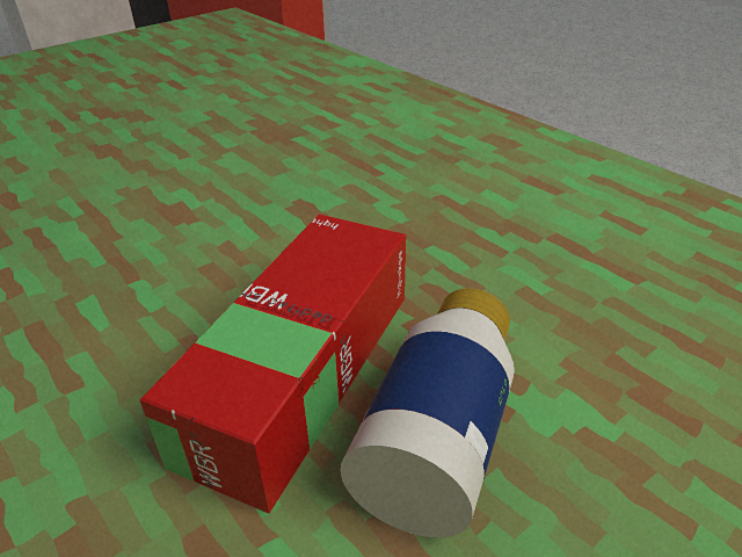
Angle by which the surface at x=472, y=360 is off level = 24 deg
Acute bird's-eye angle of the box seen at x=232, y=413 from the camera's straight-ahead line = 25 deg
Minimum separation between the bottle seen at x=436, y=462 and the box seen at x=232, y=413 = 2cm
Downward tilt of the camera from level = 38 deg
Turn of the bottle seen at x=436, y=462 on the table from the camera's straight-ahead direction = 23 deg
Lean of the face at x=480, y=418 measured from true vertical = 40 deg
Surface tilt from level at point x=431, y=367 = 8 deg
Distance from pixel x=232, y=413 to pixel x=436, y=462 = 7cm
